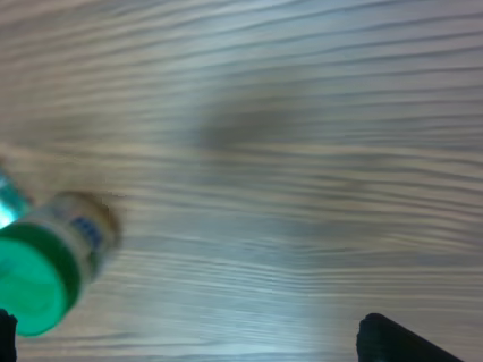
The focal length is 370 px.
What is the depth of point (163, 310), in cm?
30.0
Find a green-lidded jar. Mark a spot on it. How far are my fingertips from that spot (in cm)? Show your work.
Where the fingertips would meet: pixel (195, 330), depth ≈ 9.5 cm
Green-lidded jar: pixel (34, 264), depth ≈ 20.5 cm
Forward = object depth - fingertip depth = 20.5 - 9.5 = 11.0 cm
Right of the fingertips ≈ -9.0 cm
Down from the fingertips ≈ 0.4 cm
Distance = √(forward² + right² + down²) = √(11.0² + (-9.0)² + 0.4²) = 14.2 cm
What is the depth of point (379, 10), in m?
0.209
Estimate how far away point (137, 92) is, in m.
0.248
